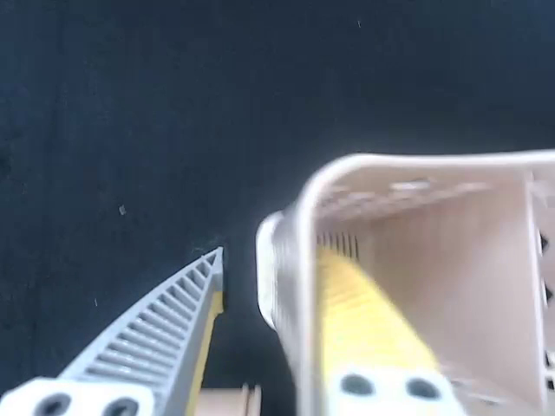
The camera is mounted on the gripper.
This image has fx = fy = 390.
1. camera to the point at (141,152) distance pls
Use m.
0.251
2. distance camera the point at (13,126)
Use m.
0.252
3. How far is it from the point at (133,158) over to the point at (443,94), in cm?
21.3
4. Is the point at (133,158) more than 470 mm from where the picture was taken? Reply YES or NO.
NO
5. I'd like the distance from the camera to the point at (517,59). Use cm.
28.2
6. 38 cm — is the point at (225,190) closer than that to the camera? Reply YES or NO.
YES
